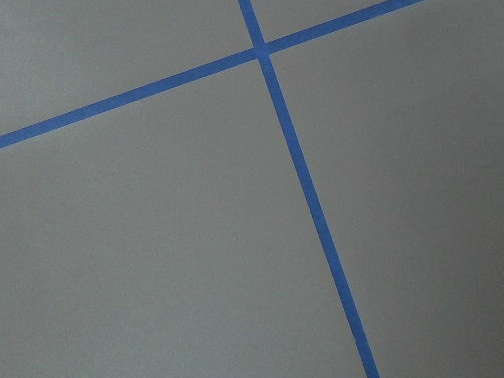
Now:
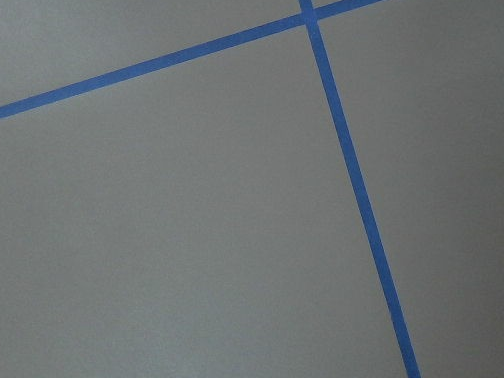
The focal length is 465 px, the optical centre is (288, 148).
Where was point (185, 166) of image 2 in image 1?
[145, 203]
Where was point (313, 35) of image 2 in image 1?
[266, 69]
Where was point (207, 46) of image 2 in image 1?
[162, 83]
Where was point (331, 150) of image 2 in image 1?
[289, 180]
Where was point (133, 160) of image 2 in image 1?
[93, 199]
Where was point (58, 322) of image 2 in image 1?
[24, 365]
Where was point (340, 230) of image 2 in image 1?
[301, 259]
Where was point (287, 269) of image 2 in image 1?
[251, 300]
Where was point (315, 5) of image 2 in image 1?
[266, 39]
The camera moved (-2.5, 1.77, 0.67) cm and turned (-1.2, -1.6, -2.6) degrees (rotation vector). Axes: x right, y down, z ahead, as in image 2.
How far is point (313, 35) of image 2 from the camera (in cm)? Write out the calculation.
Match in image 1: (266, 69)
Lens distortion: small
Corrected for the turn = (266, 69) rotated by (1.2, 1.6, 2.6) degrees = (283, 58)
Disparity in x = 283 - 313 = -30 px
Pixels from centre = 283 - 288 = -5 px
Depth = (focal length * move right - pixels from centre * move ahead) / disparity = (465 * (-2.5) - (-5) * 0.67) / (-30) = (-1162.5 - (-3.35)) / (-30) = -1159.15 / (-30) = 38.6 cm
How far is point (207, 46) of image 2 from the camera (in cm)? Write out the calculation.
Match in image 1: (162, 83)
Lens distortion: small
Corrected for the turn = (162, 83) rotated by (1.2, 1.6, 2.6) degrees = (179, 68)
Disparity in x = 179 - 207 = -28 px
Pixels from centre = 179 - 288 = -109 px
Depth = (focal length * move right - pixels from centre * move ahead) / disparity = (465 * (-2.5) - (-109) * 0.67) / (-28) = (-1162.5 - (-73.03)) / (-28) = -1089.47 / (-28) = 38.9 cm
